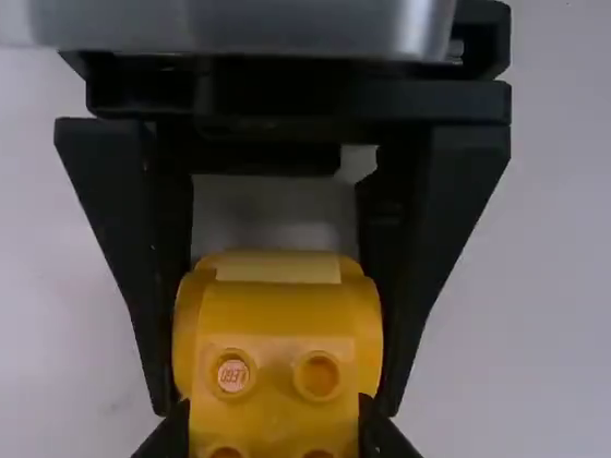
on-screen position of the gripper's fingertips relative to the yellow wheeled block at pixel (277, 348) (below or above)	below
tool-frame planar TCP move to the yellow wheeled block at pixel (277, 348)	0.00 metres right; 0.02 metres up
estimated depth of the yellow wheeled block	0.09 metres
